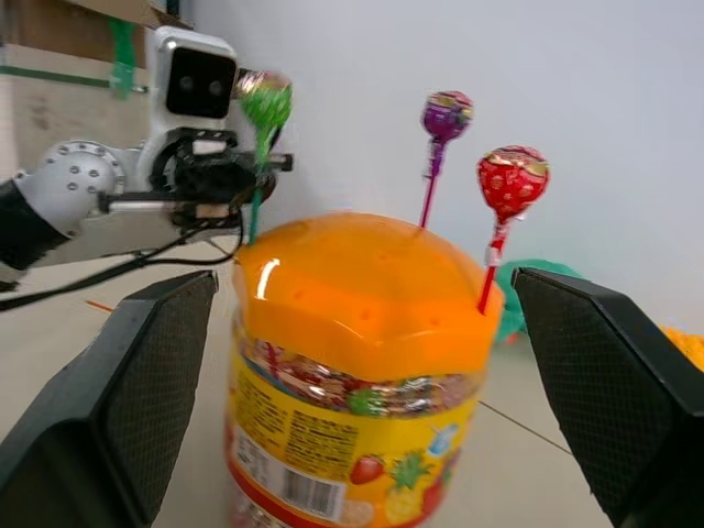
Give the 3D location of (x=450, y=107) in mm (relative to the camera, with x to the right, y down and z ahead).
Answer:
(57, -83, 235)

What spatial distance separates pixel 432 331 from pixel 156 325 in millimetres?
132

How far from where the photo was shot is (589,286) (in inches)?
3.11

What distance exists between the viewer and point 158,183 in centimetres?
27.3

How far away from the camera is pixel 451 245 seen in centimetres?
25.0

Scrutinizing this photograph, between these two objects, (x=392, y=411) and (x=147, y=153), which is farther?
(x=147, y=153)

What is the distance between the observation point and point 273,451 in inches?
8.38

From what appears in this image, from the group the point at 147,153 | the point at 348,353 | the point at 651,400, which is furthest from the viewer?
the point at 147,153

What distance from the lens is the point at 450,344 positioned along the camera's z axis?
0.18 metres

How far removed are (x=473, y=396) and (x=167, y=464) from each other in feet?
0.55

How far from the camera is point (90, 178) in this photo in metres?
0.29

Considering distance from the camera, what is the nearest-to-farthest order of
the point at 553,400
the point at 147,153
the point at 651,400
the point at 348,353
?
the point at 651,400
the point at 553,400
the point at 348,353
the point at 147,153

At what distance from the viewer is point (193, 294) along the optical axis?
0.09 metres

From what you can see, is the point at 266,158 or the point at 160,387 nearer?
the point at 160,387

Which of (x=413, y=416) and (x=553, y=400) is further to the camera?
(x=413, y=416)

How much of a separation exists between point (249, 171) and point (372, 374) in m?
0.12

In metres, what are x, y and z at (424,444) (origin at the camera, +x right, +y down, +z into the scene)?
(0.037, 0.086, 0.202)

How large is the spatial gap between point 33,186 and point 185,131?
112mm

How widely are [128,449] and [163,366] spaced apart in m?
0.01

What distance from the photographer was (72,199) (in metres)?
0.29

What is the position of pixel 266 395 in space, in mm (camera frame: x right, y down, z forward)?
(-38, 64, 207)

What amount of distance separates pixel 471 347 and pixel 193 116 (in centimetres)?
21.4

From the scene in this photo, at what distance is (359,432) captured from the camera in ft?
0.64
